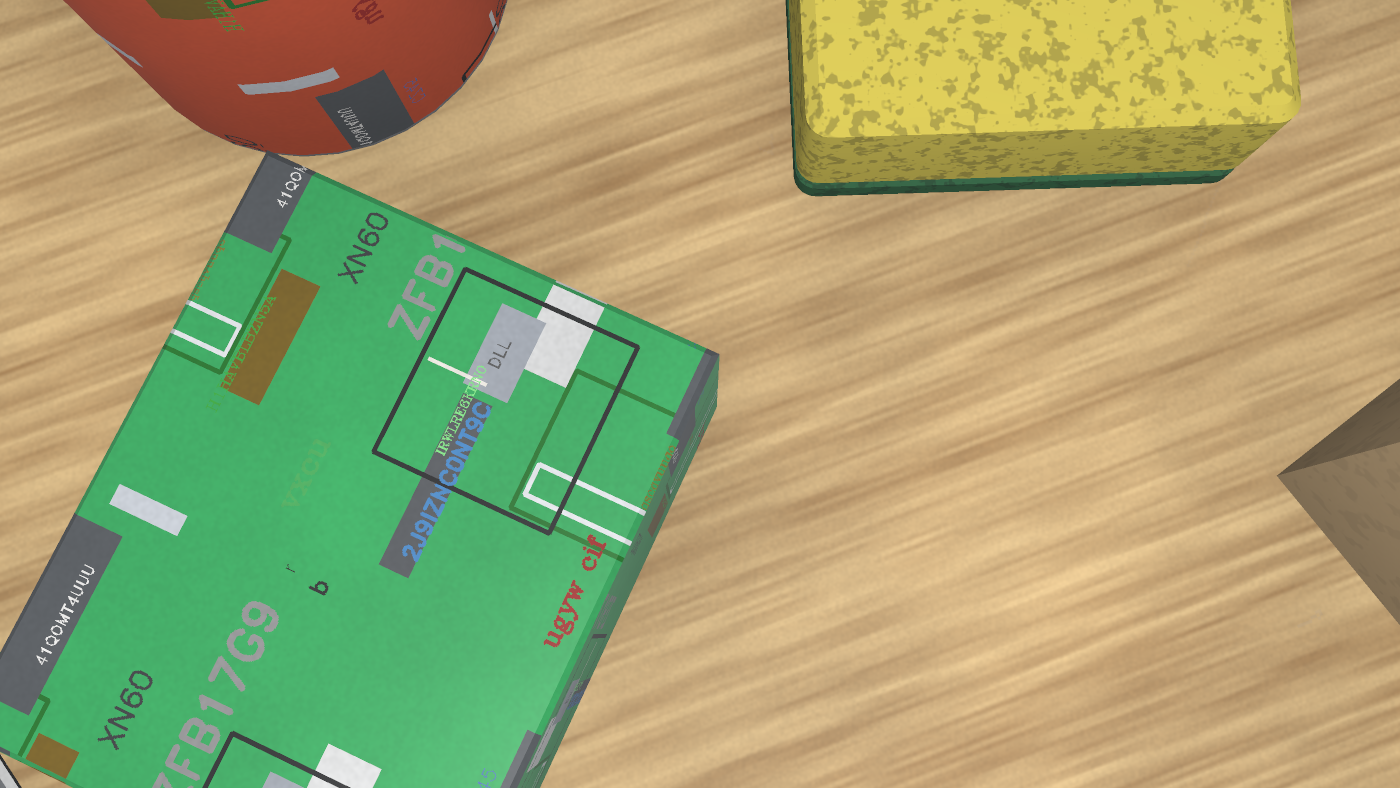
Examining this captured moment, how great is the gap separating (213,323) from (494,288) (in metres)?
0.04

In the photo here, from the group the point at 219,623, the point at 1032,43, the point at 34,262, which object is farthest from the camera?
the point at 34,262

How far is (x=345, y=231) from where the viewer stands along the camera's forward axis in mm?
187

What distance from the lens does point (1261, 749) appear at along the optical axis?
8.67 inches

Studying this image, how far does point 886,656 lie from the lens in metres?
0.22

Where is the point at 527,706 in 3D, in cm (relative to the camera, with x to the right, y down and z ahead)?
(-2.1, 3.9, 17.6)

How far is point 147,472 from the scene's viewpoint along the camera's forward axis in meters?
0.18

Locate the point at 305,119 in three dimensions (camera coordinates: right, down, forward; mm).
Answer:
(-60, -42, 216)

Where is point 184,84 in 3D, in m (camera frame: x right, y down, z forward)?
(-0.074, -0.045, 0.205)

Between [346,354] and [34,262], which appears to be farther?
[34,262]

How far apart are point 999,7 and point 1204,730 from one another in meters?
0.11

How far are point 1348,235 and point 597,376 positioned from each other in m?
0.13

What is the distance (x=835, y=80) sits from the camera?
0.20 m

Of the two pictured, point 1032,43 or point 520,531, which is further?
point 1032,43

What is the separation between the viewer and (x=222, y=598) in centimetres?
17.9

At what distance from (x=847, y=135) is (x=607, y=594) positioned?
75 mm

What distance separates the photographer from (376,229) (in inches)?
7.34

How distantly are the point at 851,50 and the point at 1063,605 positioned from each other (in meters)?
0.09

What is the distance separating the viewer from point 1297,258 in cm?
23.3

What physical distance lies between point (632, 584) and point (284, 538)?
0.192ft

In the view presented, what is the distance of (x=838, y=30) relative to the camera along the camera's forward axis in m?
0.21

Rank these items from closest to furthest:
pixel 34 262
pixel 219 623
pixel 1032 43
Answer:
1. pixel 219 623
2. pixel 1032 43
3. pixel 34 262
